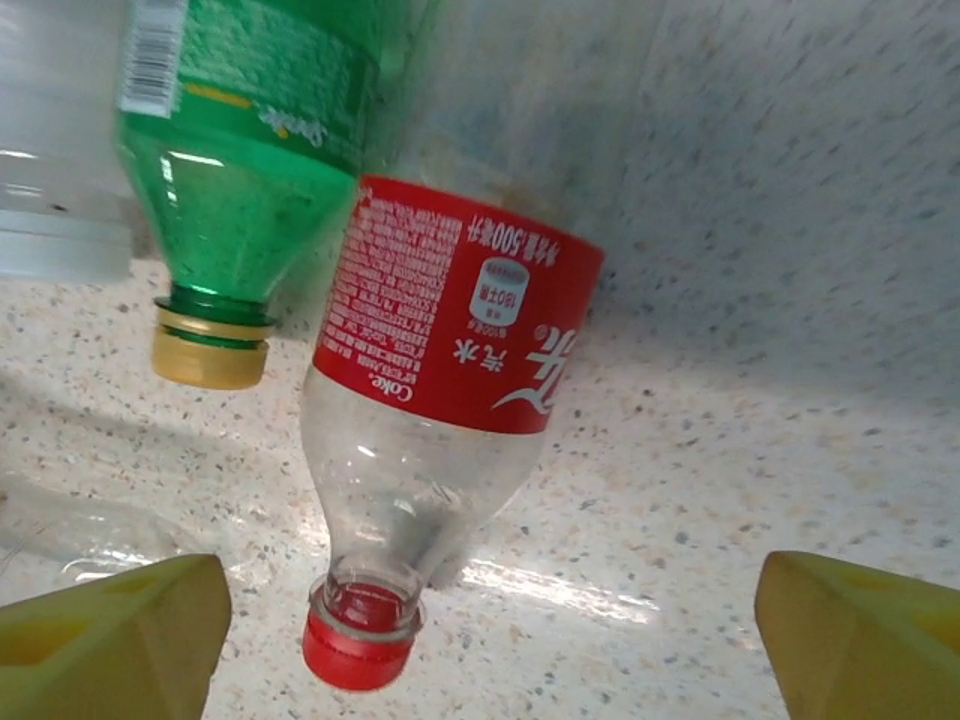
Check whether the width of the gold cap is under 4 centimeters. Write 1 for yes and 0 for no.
1
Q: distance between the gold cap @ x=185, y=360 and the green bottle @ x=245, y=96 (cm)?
~6.8 centimeters
